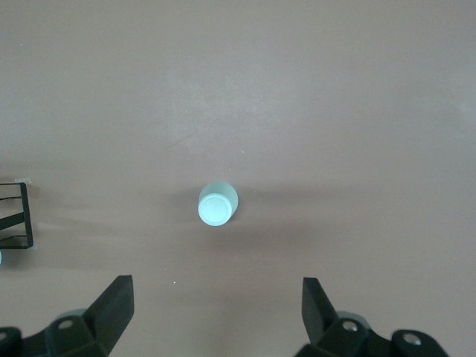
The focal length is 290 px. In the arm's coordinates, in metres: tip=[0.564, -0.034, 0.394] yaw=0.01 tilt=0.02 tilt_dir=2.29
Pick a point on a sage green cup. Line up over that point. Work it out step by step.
Sage green cup: pixel (216, 204)
Spot straight below the gripper: (235, 190)
Error right in the image ≈ -0.029 m
Error up in the image ≈ -0.014 m
Image right, in the arm's axes = (cos(yaw), sin(yaw)) = (cos(0.01), sin(0.01)) = (1.000, 0.010)
Image up, in the arm's axes = (-sin(yaw), cos(yaw)) = (-0.010, 1.000)
Move = error right × image right + error up × image up = -0.029 × (1.000, 0.010) + (-0.014) × (-0.010, 1.000) = (-0.029, -0.014) m
Target = tip + move = (0.564, -0.034) + (-0.029, -0.014) = (0.535, -0.048) m
Distance to move = √((-0.029)² + (-0.014)²) = 0.032 m
Already lined up (within 0.02 m)? 0.032 ≥ 0.02, so no
